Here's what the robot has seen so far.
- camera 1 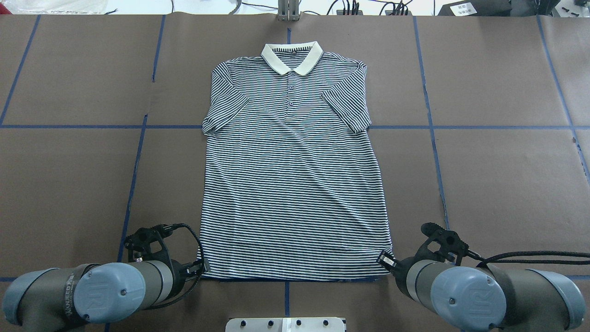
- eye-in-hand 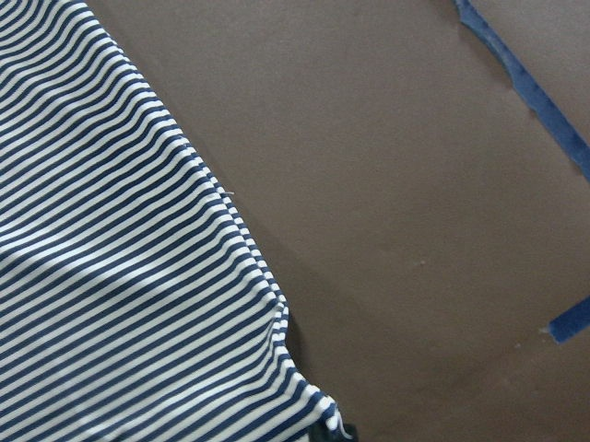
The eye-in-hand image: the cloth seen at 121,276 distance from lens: 21 centimeters
